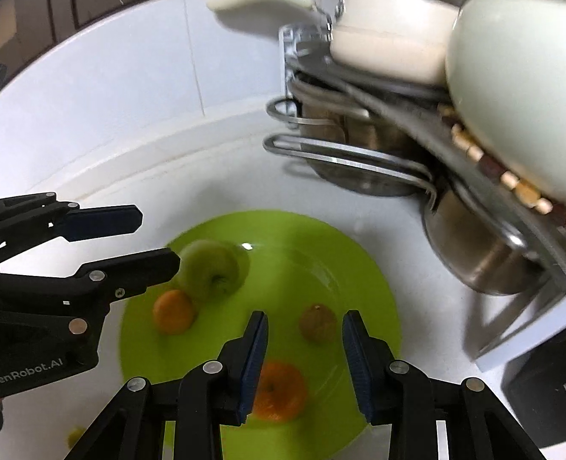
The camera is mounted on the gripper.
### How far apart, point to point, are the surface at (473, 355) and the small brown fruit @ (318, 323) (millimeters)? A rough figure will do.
140

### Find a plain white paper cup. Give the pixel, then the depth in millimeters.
not in view

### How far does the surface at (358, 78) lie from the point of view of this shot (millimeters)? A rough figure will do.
195

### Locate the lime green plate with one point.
(301, 244)

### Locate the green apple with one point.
(210, 270)

